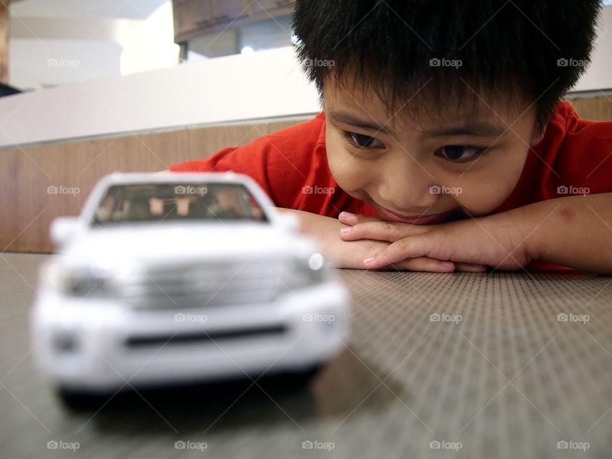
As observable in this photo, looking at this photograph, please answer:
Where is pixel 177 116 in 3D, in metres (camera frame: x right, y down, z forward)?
(-0.17, -0.15, 0.52)

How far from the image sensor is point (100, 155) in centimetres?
31

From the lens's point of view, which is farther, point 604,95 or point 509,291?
point 604,95

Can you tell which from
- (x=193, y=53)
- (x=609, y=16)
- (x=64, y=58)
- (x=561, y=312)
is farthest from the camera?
(x=609, y=16)

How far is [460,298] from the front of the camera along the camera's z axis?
0.80 ft

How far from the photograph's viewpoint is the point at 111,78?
41 centimetres

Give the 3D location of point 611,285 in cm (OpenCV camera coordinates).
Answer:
(25, 5, 32)

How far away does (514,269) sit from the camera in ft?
1.41

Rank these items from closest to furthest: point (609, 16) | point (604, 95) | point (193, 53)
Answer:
point (193, 53)
point (609, 16)
point (604, 95)

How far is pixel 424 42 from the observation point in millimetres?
278

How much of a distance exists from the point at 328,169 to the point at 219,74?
274 mm

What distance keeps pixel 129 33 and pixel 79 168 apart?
0.10 meters

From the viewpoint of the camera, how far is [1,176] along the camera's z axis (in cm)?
29

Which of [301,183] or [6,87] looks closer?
[6,87]

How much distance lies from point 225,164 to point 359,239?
0.72ft

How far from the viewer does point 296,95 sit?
74 cm

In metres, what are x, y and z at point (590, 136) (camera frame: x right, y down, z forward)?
(0.38, -0.12, 0.51)

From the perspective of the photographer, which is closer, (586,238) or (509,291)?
(509,291)

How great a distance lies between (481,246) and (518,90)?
17 cm

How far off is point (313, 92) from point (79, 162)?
0.43 meters

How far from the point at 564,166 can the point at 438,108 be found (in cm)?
32

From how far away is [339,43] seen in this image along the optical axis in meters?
0.32

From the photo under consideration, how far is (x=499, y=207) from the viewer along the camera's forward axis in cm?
47
